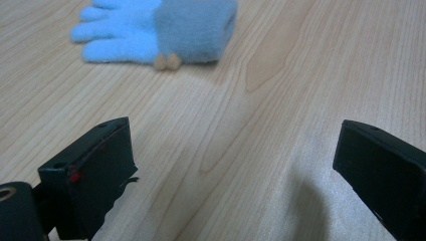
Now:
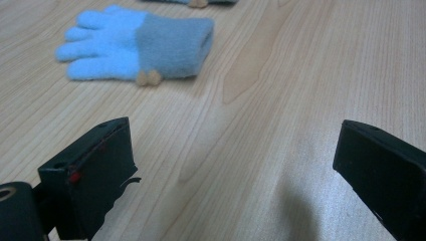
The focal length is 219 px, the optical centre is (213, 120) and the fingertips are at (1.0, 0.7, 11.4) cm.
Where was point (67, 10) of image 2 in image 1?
out of view
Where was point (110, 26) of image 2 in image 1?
[126, 6]
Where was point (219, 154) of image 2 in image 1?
[242, 145]
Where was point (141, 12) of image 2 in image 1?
out of view
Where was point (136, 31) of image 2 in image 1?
[154, 11]
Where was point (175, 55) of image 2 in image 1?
[196, 37]
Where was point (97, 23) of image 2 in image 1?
[113, 3]
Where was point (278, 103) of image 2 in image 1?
[306, 93]
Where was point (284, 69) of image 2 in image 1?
[312, 57]
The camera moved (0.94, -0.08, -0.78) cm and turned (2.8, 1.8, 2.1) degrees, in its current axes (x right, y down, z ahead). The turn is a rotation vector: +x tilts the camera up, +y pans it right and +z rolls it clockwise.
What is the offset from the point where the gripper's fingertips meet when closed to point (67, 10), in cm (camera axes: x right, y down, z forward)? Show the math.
In image 1: out of view, so can't triangulate
Depth by eye ≈ 22.5 cm
Right of the camera ≈ -15.1 cm
Down from the camera ≈ -11.5 cm
Offset = (right, down, depth) − fingertips = (-15.1, -11.5, 22.5) − (1.0, 0.7, 11.4) = (-16.1, -12.2, 11.1) cm
Would the fingertips close on that exact spot? no
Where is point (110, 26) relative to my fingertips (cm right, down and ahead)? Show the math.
In image 1: (126, 6)
Lens distortion: small
With the camera's turn undone = (126, 6) rotated by (-2.8, -1.8, -2.1) degrees = (116, 21)
Shift in x = 116 − 110 = 6 px, too small to triangulate
Depth by eye ≈ 18.3 cm
Right of the camera ≈ -8.7 cm
Down from the camera ≈ -8.0 cm
Offset = (right, down, depth) − fingertips = (-8.7, -8.0, 18.3) − (1.0, 0.7, 11.4) = (-9.7, -8.7, 6.9) cm
Would the fingertips close on that exact spot? no
